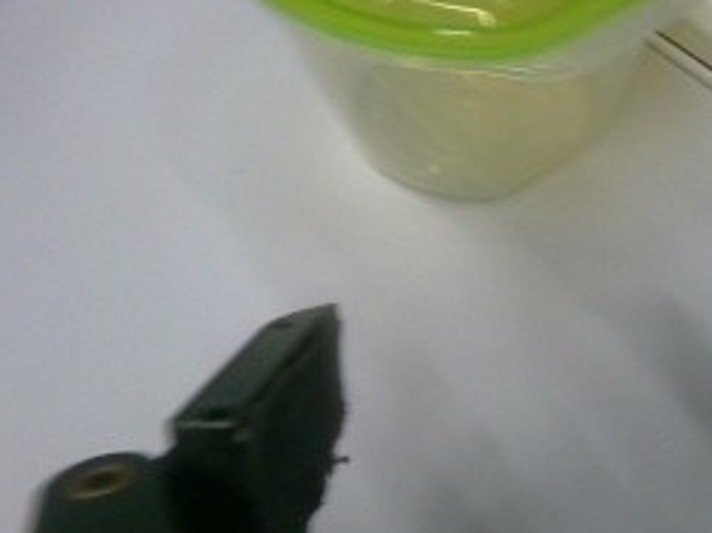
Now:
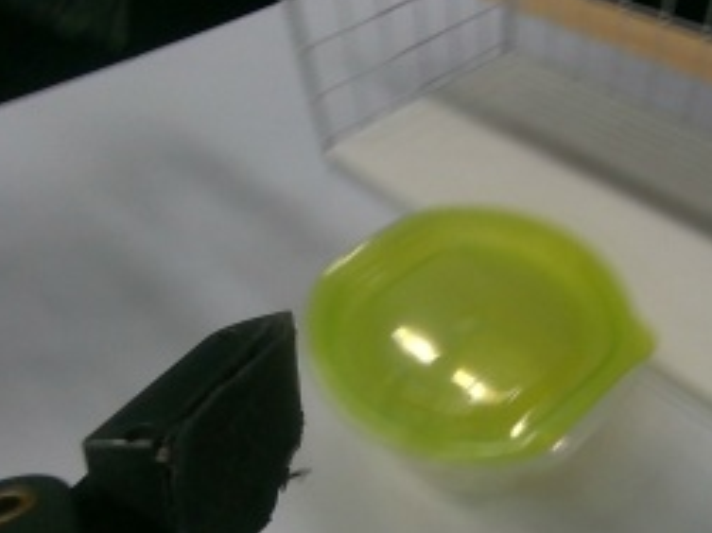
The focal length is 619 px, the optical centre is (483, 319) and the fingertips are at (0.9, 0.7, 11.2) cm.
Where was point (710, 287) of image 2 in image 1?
out of view
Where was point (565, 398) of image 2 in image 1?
[564, 5]
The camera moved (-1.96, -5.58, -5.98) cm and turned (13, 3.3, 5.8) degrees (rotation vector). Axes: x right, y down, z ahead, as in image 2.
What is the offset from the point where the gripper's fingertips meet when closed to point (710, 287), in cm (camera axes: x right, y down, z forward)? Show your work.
Same point in image 1: out of view, so can't triangulate
Depth by eye: about 27.2 cm
Right of the camera = (x - centre x) * depth / focal length = (710 - 483) * 27.2 / 619 = 10.0 cm
Down from the camera = (y - centre y) * depth / focal length = (287 - 319) * 27.2 / 619 = -1.4 cm
From the fingertips = (right, down, depth) - fingertips = (10.0, -1.4, 27.2) - (0.9, 0.7, 11.2) = (9.1, -2.1, 16.0) cm
Between the fingers? no
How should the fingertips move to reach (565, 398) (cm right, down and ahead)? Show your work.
Same point in image 1: (564, 5)
Lens distortion: small
Corrected for the turn = (564, 5) rotated by (-13, -3.3, -5.8) degrees = (500, 163)
Parallax in y = 163 - 398 = -235 px
Pixels from centre = 163 - 319 = -156 px
Depth = (focal length * move down - pixels from centre * move ahead) / parallax = (619 * (-5.58) - (-156) * (-5.98)) / (-235) = (-3454.02 - 932.88) / (-235) = -4386.9 / (-235) = 18.7 cm
Right of the camera = (x - centre x) * depth / focal length = (565 - 483) * 18.7 / 619 = 2.5 cm
Down from the camera = (y - centre y) * depth / focal length = (398 - 319) * 18.7 / 619 = 2.4 cm
From the fingertips = (right, down, depth) - fingertips = (2.5, 2.4, 18.7) - (0.9, 0.7, 11.2) = (1.6, 1.7, 7.5) cm
Between the fingers? no
